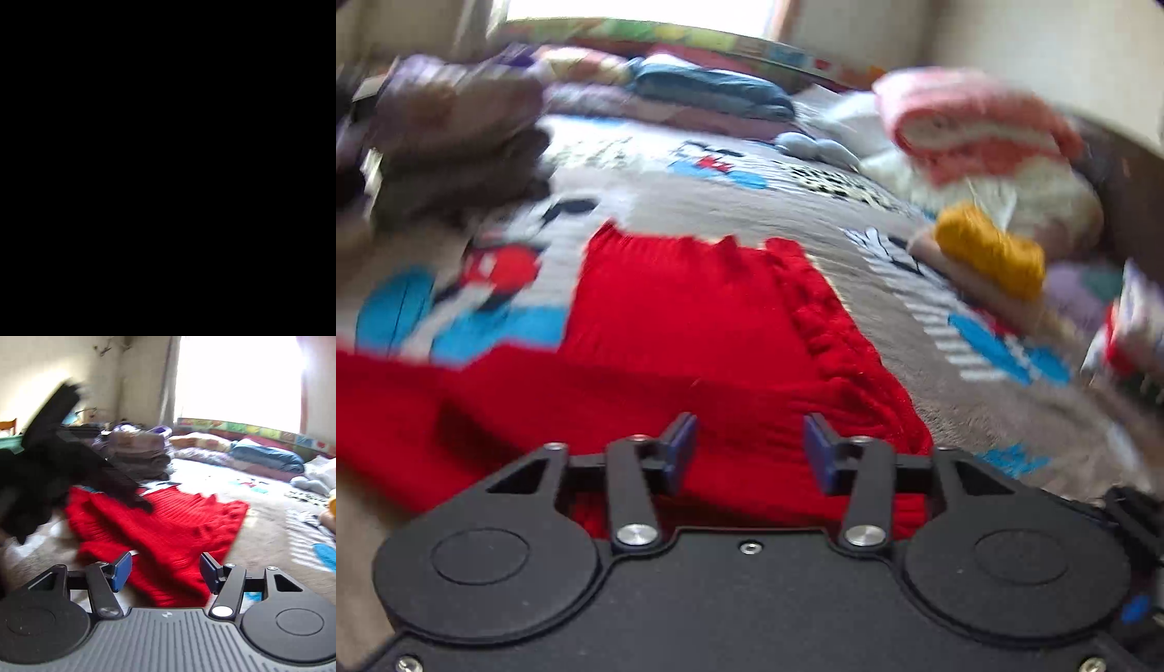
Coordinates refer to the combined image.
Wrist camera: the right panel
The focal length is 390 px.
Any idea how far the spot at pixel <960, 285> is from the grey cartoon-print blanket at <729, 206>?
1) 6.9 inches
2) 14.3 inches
2)

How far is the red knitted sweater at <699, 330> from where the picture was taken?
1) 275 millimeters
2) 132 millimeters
1)

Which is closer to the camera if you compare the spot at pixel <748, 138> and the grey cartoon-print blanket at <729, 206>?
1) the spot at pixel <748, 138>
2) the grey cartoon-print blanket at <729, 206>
2)

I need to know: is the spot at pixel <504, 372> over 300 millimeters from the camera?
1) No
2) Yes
1)

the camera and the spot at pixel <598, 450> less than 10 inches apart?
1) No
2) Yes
2)

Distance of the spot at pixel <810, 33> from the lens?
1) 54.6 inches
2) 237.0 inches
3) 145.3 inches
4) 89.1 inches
1)

